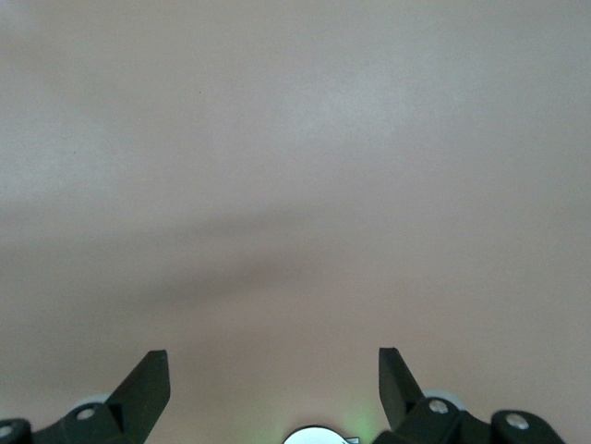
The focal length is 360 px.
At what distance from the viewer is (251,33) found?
0.578 m

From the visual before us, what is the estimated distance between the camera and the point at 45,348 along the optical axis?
0.696 metres

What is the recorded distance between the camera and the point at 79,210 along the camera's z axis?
2.101 feet

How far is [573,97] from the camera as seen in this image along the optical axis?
1.926ft

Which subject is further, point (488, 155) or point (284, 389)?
point (284, 389)

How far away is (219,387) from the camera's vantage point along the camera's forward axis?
2.340 feet

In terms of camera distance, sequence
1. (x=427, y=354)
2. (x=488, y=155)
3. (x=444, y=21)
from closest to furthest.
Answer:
(x=444, y=21) → (x=488, y=155) → (x=427, y=354)

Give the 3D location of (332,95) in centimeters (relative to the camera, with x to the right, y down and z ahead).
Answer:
(5.9, -21.3, 59.7)

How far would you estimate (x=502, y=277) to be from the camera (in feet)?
2.151

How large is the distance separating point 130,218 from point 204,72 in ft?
0.945

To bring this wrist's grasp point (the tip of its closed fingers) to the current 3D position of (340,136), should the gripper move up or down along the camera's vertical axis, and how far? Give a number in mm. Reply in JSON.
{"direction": "up", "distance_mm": 208}

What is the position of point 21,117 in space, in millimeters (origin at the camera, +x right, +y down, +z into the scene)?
(-476, -183, 610)

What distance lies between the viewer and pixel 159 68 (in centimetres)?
59.1

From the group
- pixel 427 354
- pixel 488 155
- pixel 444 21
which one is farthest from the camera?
pixel 427 354

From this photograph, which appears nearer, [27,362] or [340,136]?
[340,136]

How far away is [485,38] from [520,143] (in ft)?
0.602

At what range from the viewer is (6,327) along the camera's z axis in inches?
27.08

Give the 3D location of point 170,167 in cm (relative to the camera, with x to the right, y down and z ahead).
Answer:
(-22.3, -9.7, 62.5)

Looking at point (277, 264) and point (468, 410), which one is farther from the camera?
point (468, 410)

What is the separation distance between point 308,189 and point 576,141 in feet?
1.516

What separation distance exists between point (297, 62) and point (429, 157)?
0.903 ft

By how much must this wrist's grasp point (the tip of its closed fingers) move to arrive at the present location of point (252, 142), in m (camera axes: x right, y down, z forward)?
(-0.067, -0.198, 0.452)

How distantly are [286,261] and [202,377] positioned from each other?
0.974 ft

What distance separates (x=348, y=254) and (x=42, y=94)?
0.597 m

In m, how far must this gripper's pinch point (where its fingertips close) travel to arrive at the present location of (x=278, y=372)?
0.590

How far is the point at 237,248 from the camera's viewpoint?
0.654 metres

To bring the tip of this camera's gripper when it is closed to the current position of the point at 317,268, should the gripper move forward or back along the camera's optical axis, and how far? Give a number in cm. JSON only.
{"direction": "forward", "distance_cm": 49.6}
